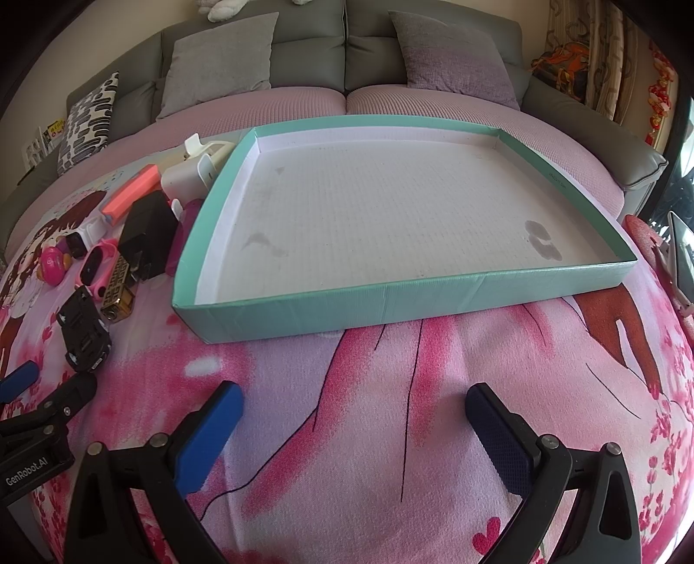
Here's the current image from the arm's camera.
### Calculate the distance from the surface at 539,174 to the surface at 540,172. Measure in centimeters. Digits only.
0.3

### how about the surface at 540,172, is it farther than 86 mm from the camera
yes

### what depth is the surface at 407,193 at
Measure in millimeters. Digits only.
181

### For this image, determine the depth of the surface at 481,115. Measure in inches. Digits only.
16.1

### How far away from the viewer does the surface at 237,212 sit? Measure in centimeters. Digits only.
17.4

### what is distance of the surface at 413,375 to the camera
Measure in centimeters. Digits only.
11.0

